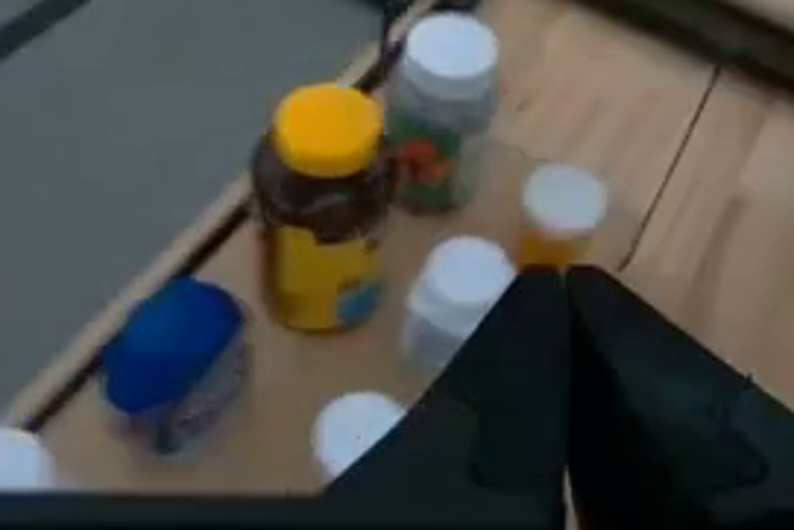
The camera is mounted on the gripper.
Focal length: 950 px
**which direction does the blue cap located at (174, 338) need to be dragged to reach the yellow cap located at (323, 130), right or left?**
Right

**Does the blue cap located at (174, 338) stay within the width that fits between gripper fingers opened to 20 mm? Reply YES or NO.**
NO

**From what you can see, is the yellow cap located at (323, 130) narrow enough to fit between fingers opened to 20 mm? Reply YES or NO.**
NO

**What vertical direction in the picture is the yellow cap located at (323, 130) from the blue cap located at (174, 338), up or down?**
Up

